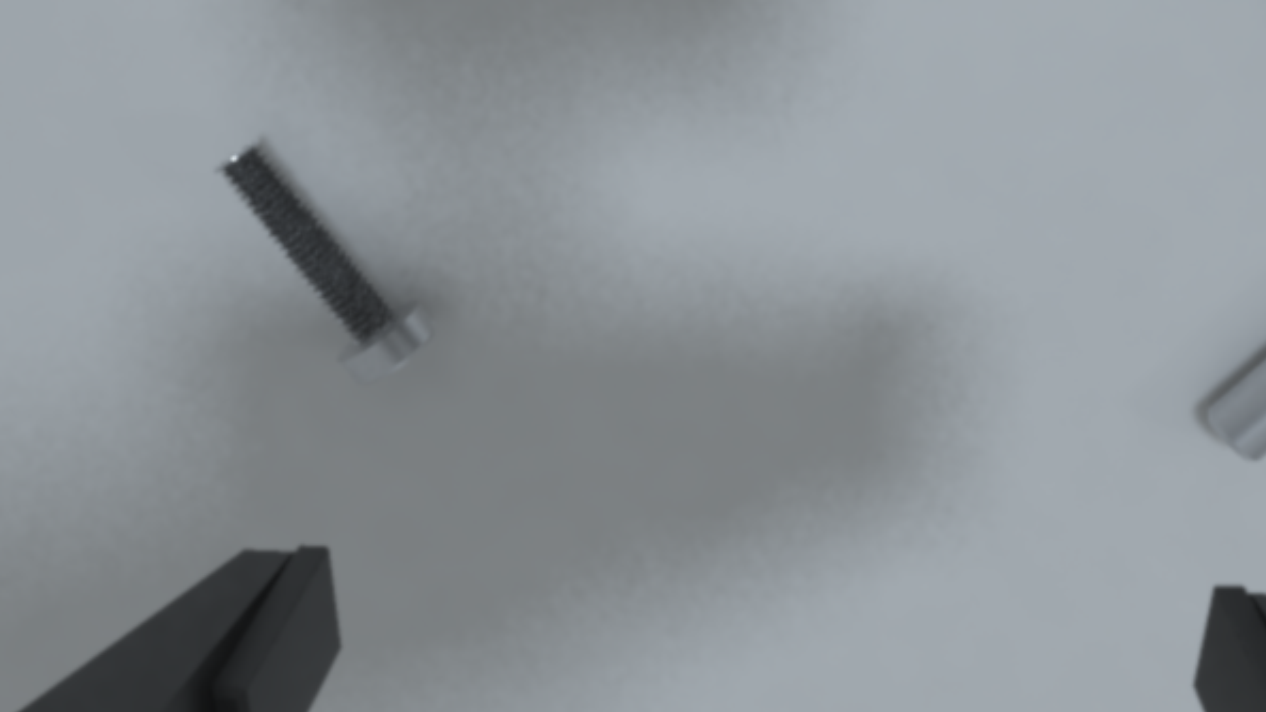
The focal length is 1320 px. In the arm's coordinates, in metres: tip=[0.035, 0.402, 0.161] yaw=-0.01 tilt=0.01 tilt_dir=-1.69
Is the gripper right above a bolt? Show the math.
Bolt: at (331, 273)
Spot straight below the gripper: (785, 163)
Offset right in the image: about -0.068 m
Offset up in the image: about -0.016 m
Image right, in the arm's axes = (cos(yaw), sin(yaw)) = (cos(-0.01), sin(-0.01)) = (1.000, -0.010)
Image up, in the arm's axes = (-sin(yaw), cos(yaw)) = (0.010, 1.000)
Move = offset right * image right + offset up * image up = -0.068 * (1.000, -0.010) + (-0.016) * (0.010, 1.000) = (-0.068, -0.015) m
Target = tip + move = (0.035, 0.402) + (-0.068, -0.015) = (-0.033, 0.387) m
Length of the move = sqrt((-0.068)^2 + (-0.015)^2) = 0.070 m
Lined up (within 0.02 m)? 0.070 >= 0.02, so no
